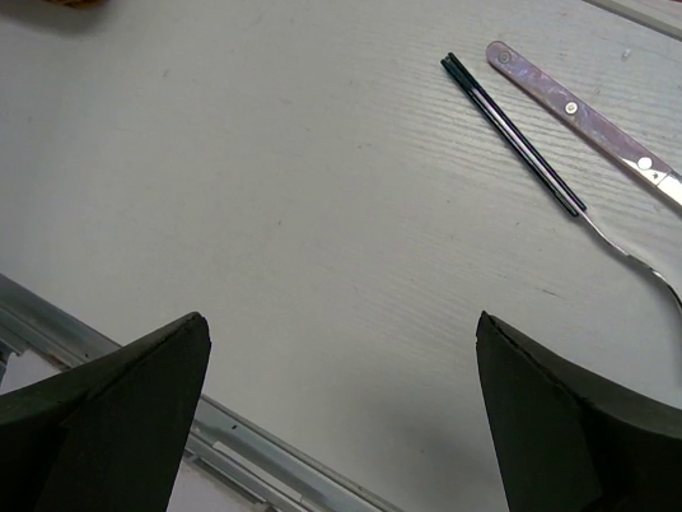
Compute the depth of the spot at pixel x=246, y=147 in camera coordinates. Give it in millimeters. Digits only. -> 341
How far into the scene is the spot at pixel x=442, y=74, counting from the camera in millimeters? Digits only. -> 289
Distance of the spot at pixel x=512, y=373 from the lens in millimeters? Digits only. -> 111
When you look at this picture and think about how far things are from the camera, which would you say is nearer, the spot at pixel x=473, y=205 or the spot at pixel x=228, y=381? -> spot at pixel x=473, y=205
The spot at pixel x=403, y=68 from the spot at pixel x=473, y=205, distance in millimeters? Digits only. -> 93
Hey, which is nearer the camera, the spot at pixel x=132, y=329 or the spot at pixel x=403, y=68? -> spot at pixel x=403, y=68
